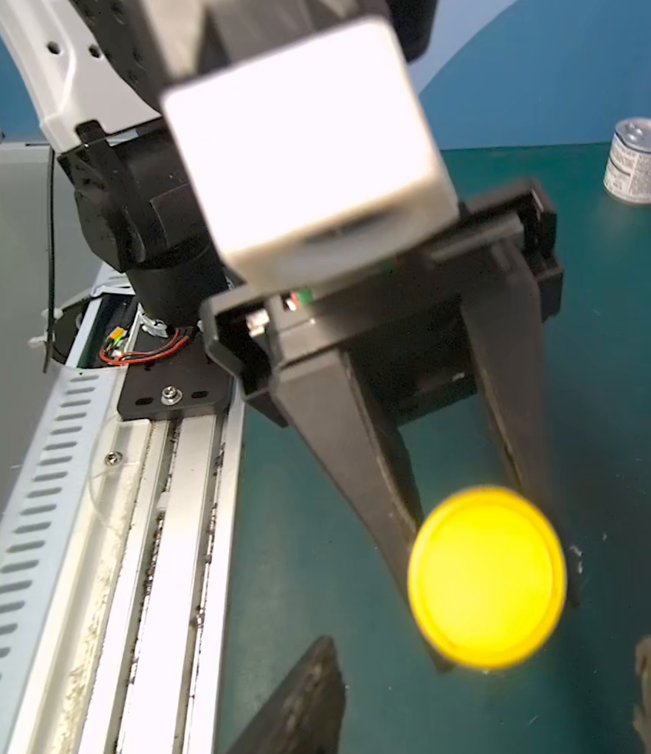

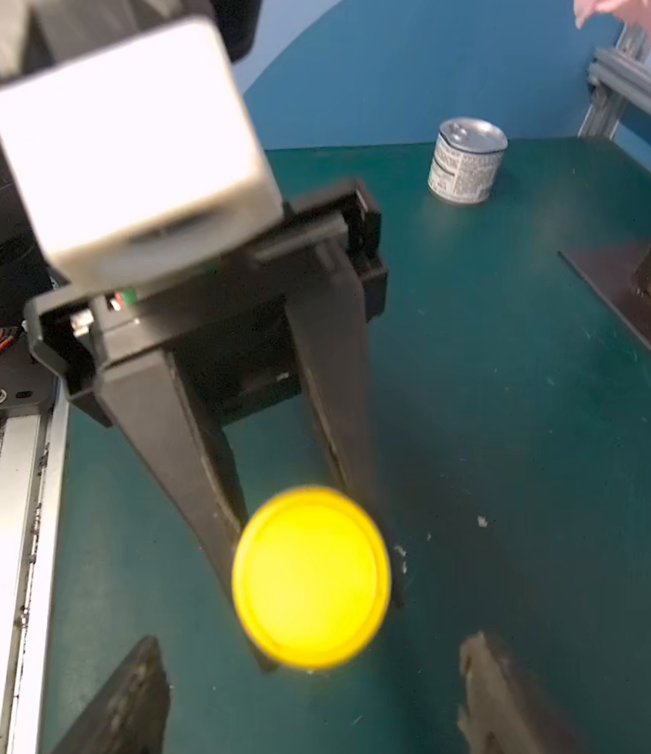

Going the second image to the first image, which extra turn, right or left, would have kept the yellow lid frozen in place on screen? right
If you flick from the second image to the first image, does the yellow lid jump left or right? right
